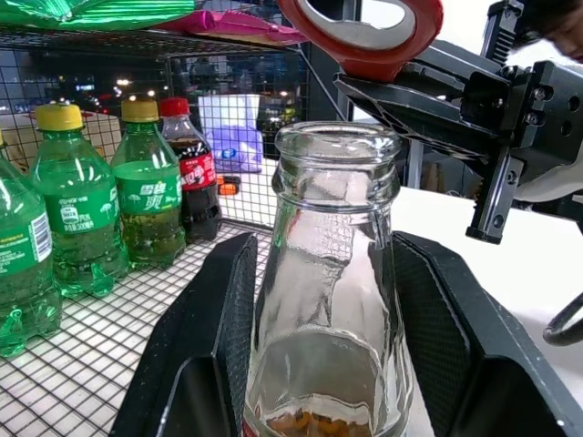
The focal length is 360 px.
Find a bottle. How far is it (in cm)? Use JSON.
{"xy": [74, 177], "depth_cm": 26.9}
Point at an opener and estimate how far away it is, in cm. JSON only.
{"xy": [369, 52], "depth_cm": 10.4}
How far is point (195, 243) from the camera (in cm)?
41.1
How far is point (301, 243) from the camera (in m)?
0.090
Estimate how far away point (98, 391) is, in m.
0.223
